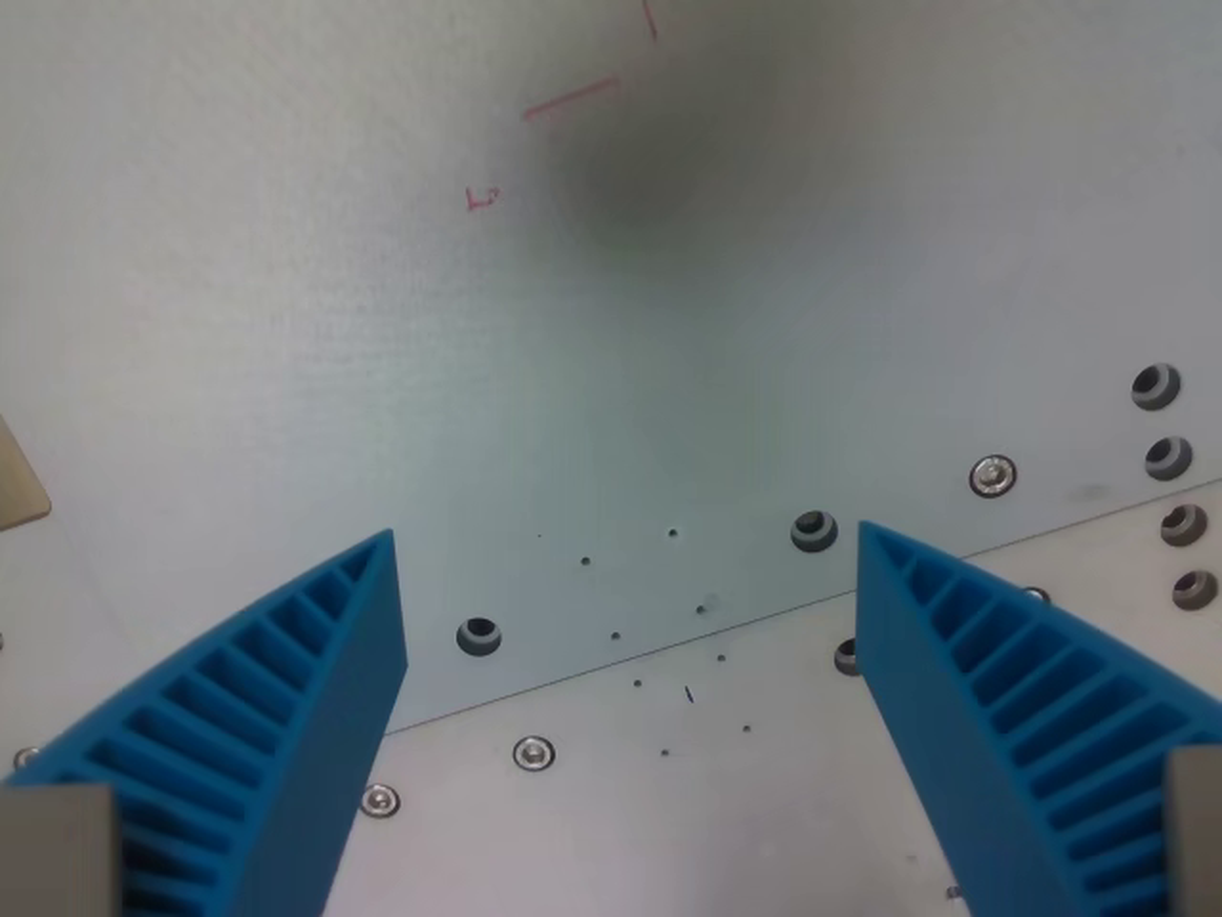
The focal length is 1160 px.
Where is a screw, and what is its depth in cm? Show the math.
Position in the image: (991, 474)
Endpoints: (969, 476), (1016, 476)
Size in pixels = 1016 − 969 = 47 px
Real size ≈ 2.0 cm
Distance = focal length × real size / size in pixels = 1160 × 2.0 / 47 = 49.4 cm
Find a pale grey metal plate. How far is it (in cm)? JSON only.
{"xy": [575, 344], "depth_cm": 45.6}
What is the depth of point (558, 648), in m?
0.52
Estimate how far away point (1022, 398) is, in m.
0.47
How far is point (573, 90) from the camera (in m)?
0.41
